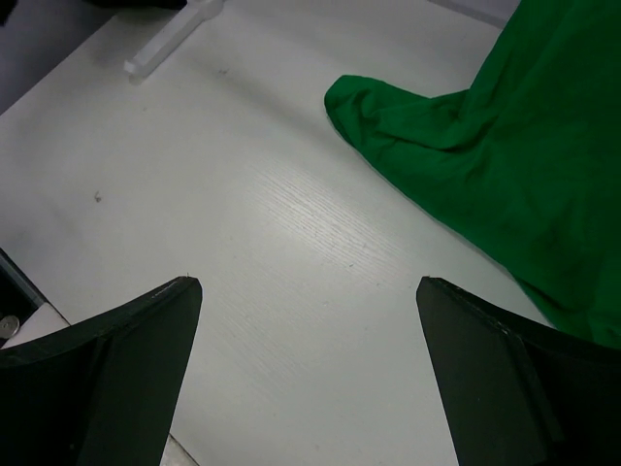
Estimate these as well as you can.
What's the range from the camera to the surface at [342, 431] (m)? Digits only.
0.391

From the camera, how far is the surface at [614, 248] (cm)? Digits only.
33.4

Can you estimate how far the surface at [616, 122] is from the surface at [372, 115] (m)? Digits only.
0.260

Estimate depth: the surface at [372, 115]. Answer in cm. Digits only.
50.3

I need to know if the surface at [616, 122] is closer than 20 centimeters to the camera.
No

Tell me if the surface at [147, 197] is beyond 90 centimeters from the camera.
No

